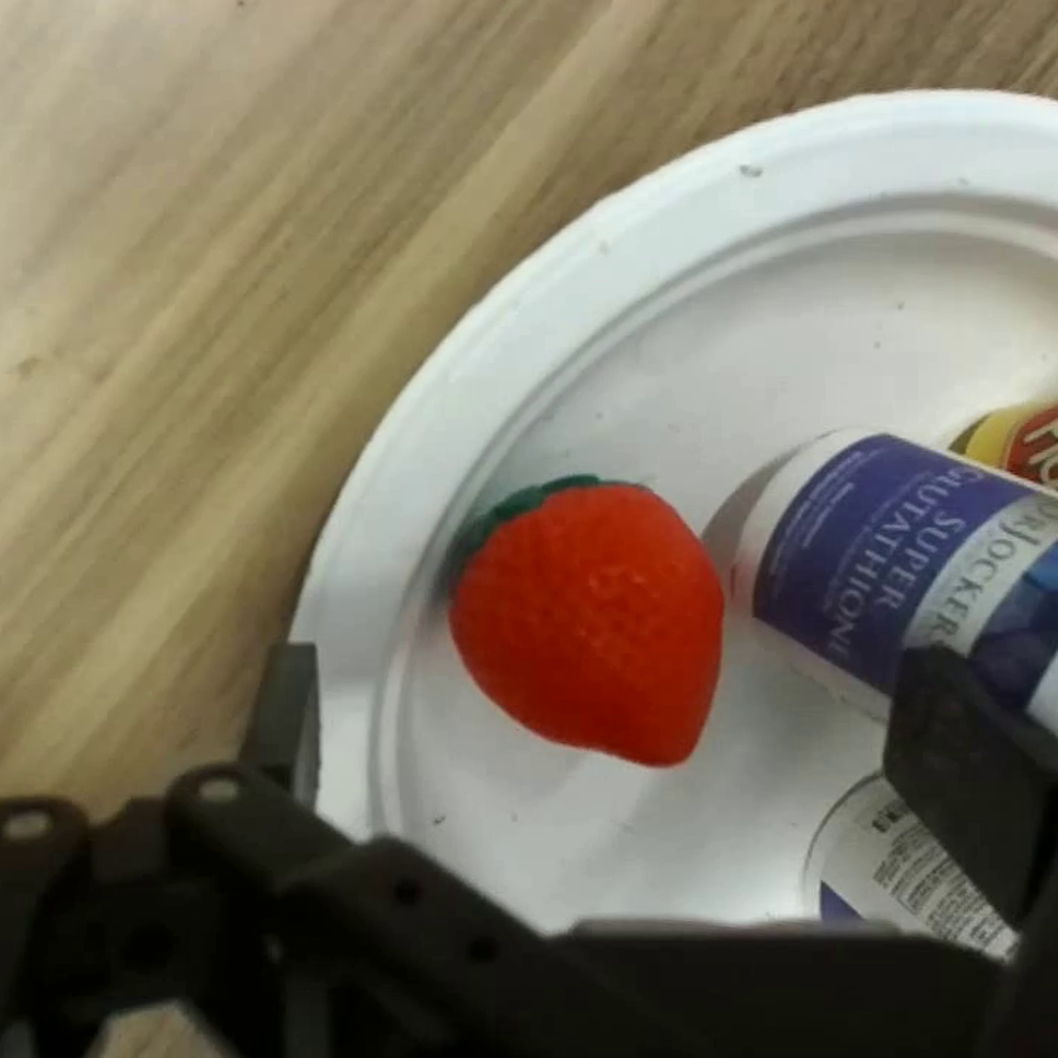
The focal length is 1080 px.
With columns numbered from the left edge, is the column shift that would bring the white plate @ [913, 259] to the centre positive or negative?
negative
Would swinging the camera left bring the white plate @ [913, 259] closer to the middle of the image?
no
